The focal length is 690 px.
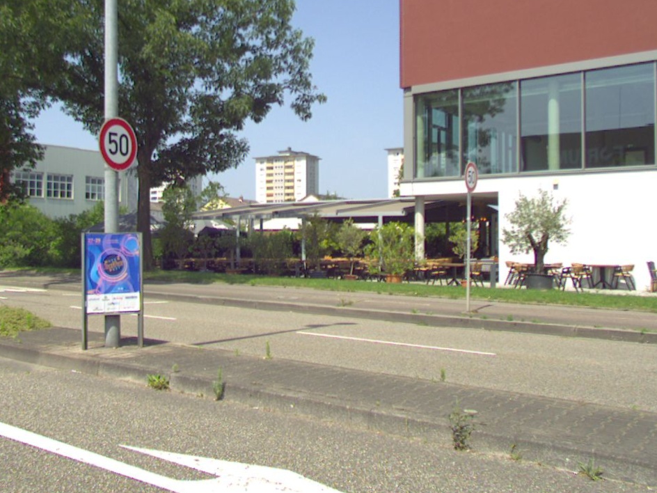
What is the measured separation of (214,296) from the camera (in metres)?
18.0

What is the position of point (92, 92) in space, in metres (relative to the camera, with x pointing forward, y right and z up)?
(22.62, -8.04, 5.11)

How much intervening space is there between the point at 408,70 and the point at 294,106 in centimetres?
619

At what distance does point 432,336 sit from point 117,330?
16.7 feet

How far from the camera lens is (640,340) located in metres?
12.4

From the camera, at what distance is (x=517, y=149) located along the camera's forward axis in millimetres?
24951

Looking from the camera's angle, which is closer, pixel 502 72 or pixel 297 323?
pixel 297 323

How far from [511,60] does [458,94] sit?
2054 millimetres

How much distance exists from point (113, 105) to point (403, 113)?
36.5 feet

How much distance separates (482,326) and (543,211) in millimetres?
8105

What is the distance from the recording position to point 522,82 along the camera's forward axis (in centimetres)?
2500

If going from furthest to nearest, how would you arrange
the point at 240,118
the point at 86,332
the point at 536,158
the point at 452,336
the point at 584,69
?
the point at 536,158, the point at 584,69, the point at 240,118, the point at 452,336, the point at 86,332

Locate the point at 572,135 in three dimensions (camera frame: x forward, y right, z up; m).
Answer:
(37.93, 12.30, 5.59)

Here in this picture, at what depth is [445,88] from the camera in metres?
26.2

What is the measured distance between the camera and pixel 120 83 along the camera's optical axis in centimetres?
2648

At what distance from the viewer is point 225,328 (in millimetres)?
11906

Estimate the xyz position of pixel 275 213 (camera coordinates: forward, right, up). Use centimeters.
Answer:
(3115, -244, 145)

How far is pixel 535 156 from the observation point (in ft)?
127

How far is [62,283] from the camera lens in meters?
22.2

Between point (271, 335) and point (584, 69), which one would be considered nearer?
point (271, 335)

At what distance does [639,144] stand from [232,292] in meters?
25.4

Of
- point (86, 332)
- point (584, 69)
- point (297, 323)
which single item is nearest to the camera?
point (86, 332)

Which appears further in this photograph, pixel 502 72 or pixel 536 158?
pixel 536 158
